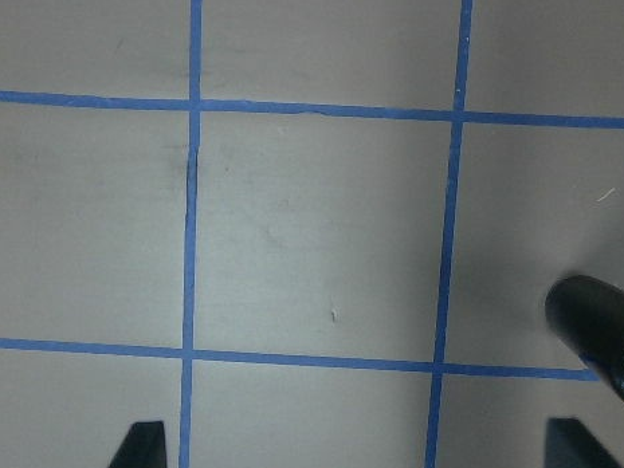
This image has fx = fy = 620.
(1) Checking: how far is the point at column 47, row 85 from my camera right now?
(a) 35 inches (b) 22 inches
Solution: (b)
(2) Checking: how far is the point at column 494, row 376 from my camera right now?
(a) 24 inches (b) 51 inches
Solution: (a)
(3) Checking: how far is the point at column 35, row 401 from my camera right now?
(a) 13 inches (b) 24 inches (c) 7 inches
Solution: (b)
(4) Checking: how far is the point at column 223, row 343 from my camera right now?
(a) 35 inches (b) 24 inches
Solution: (b)
(5) Checking: how far is the point at column 215, row 361 from my camera right now?
(a) 42 inches (b) 24 inches (c) 14 inches
Solution: (b)
(6) Checking: how far is the point at column 306, row 272 from my camera right now?
(a) 23 inches (b) 3 inches (c) 12 inches (d) 6 inches
Solution: (a)
(7) For this image, determine the depth of the point at column 524, row 408.
(a) 24 inches (b) 16 inches
Solution: (a)
(8) Distance, the point at column 35, row 401 to the point at column 223, row 343?
(a) 16 inches (b) 8 inches
Solution: (b)
